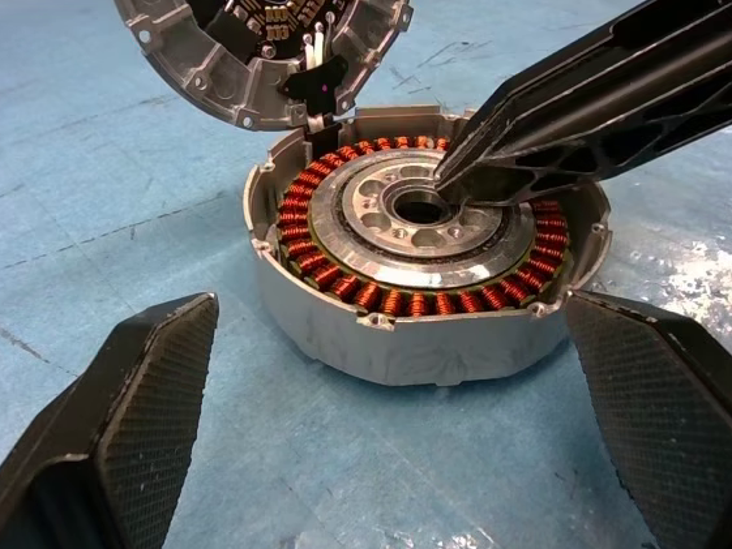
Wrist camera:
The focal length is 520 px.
(1) Need depth of the motor housing seen at (426,273) from the camera. Use meters.
Solution: 0.123
(2) What's the z-distance of the spot at pixel (155,537) from the camera (meters)?
Solution: 0.073
(3) Which object has the greater depth, the spot at pixel (416,539) or the spot at pixel (93,204)?
Solution: spot at pixel (93,204)
(4) Compared to the spot at pixel (321,14), how much farther from the lens is the spot at pixel (162,223) (meters)?
Solution: 0.024
(5) Is the spot at pixel (731,282) nearer than 0.39 m to the camera or not? (Y/N)
Solution: Y
